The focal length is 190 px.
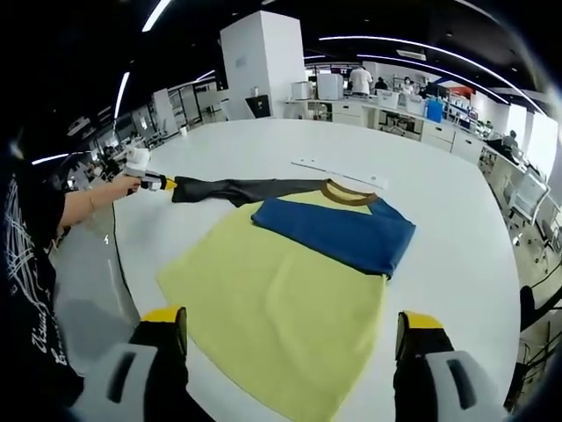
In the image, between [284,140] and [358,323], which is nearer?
[358,323]

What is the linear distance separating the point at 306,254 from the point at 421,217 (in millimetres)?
275

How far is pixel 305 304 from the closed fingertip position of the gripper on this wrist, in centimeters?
12.3

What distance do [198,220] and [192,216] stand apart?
1.10 inches

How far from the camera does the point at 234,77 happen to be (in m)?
2.238

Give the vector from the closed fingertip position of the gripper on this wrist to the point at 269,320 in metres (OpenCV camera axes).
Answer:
(-0.039, 0.072, 0.097)

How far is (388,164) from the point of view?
51.8 centimetres

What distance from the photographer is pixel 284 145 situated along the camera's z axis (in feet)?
2.293

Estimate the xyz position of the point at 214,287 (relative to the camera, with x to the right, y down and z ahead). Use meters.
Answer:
(-0.120, 0.099, 0.269)

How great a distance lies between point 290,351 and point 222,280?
15.3 centimetres

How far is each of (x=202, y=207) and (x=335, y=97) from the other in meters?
2.296

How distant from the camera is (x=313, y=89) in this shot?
2.056m

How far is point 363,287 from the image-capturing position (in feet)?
0.802

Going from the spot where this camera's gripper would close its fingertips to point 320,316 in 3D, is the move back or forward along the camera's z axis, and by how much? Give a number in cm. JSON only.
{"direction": "forward", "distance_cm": 9.5}

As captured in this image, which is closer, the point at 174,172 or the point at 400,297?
the point at 400,297

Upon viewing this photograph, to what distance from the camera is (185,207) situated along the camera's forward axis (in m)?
0.449

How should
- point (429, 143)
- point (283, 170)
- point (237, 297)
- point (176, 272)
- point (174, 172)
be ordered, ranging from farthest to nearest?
point (429, 143) > point (174, 172) > point (283, 170) > point (176, 272) > point (237, 297)

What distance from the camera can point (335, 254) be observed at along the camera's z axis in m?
0.290

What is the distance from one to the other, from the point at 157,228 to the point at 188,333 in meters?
0.314

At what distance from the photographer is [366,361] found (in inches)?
6.54

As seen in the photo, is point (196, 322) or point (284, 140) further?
point (284, 140)

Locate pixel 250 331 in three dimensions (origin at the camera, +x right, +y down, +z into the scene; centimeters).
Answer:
(-5.2, 14.2, 21.4)

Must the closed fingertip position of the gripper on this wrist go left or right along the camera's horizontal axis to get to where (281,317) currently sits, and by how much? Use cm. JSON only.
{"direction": "left", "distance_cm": 2.2}

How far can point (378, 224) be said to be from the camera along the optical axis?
325mm

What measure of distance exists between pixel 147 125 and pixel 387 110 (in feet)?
20.693

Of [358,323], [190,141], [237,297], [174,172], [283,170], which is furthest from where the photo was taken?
[190,141]

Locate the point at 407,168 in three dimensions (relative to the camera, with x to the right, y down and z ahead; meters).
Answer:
(0.390, -0.188, 0.498)
